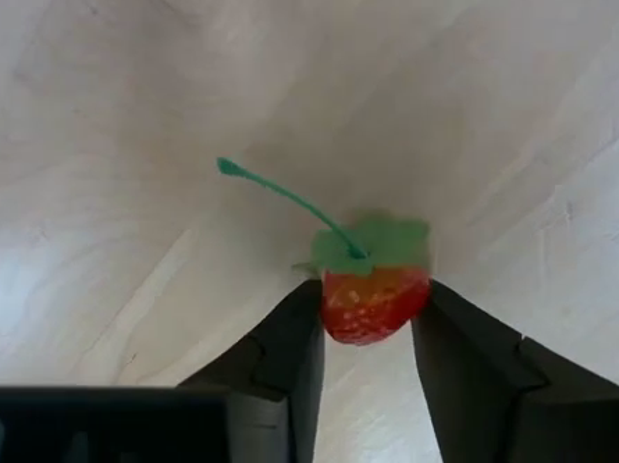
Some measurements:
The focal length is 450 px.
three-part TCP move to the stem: Right 0.0 cm, then up 1.0 cm, then forward 0.3 cm
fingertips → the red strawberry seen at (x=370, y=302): 1.0 cm
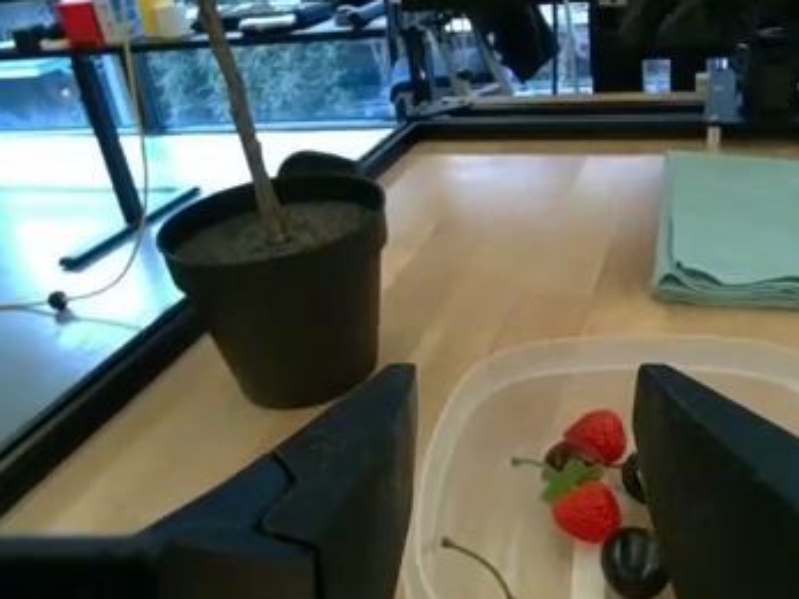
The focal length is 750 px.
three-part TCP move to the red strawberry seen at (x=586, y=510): Right 3.7 cm, then down 13.0 cm, then forward 14.2 cm
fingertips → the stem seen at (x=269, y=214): 30.4 cm
